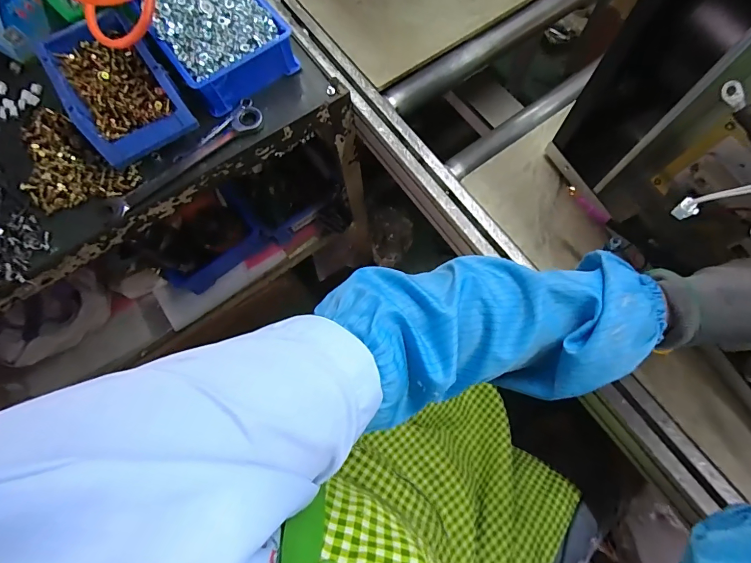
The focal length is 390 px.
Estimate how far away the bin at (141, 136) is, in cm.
50.6
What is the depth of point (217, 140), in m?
0.50
